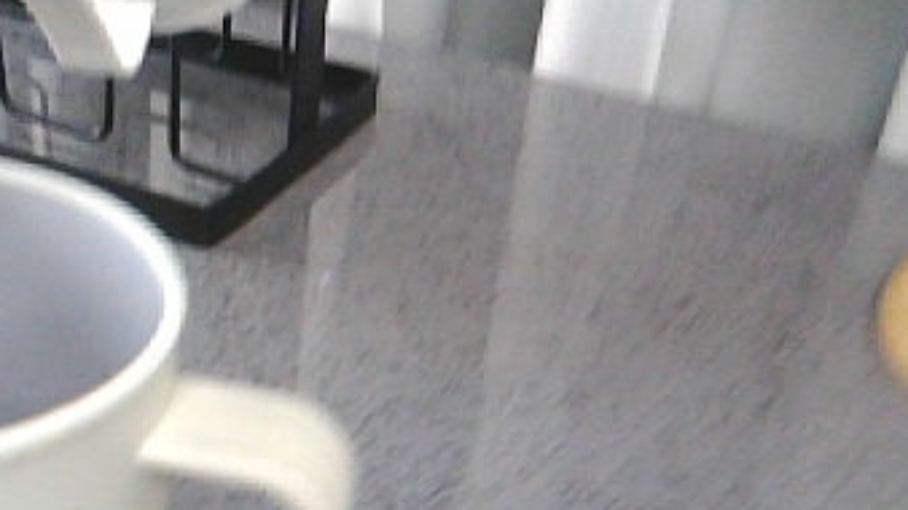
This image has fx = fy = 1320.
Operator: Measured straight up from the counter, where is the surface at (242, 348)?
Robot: 0.0 cm.
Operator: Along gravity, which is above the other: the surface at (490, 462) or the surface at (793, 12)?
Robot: The surface at (793, 12).
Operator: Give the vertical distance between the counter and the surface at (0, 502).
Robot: 8.9 cm.
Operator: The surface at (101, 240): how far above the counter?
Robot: 9.2 cm.
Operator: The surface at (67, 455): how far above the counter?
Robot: 9.2 cm.
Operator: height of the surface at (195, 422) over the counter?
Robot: 8.5 cm.
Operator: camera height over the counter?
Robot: 18.8 cm.
